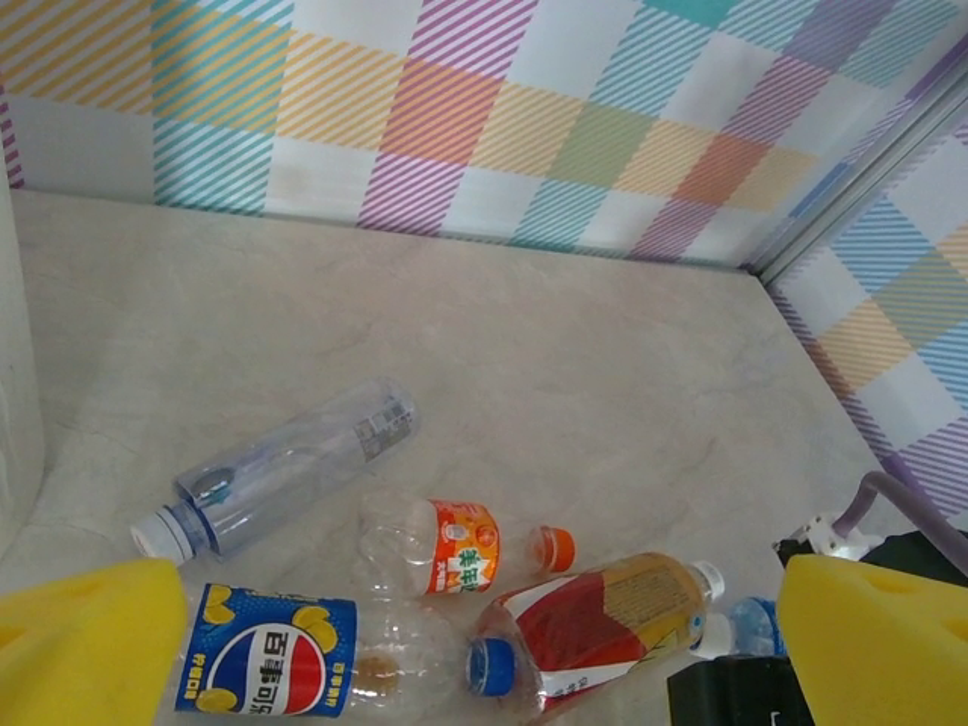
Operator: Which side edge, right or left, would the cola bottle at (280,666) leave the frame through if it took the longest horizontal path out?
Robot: Right
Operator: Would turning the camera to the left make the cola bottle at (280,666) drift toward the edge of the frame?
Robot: No
